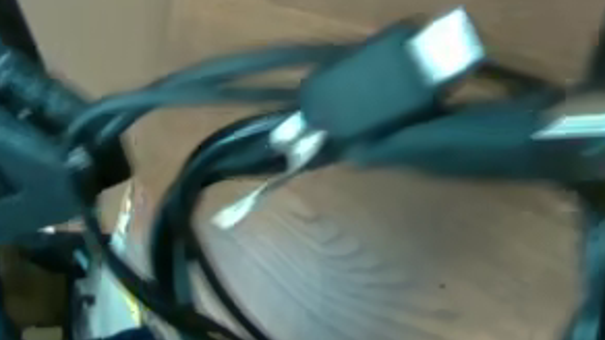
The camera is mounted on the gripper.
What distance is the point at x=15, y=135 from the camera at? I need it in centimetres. 12.8 cm
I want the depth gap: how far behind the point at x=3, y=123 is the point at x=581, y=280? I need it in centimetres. 23.3 cm
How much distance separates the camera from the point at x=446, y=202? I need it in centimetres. 45.5 cm
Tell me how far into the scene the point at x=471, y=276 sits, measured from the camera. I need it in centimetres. 43.0 cm
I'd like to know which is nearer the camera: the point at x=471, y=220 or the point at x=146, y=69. The point at x=471, y=220
